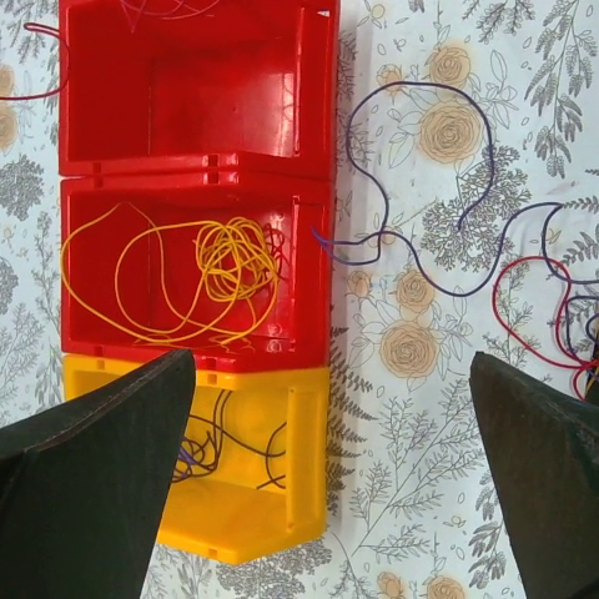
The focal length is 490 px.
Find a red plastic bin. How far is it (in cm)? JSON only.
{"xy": [224, 87], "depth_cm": 37.0}
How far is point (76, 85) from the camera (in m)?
0.327
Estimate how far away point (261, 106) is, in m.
0.361
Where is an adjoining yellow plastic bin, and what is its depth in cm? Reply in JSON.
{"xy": [228, 521], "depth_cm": 33.4}
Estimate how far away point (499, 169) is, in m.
0.310
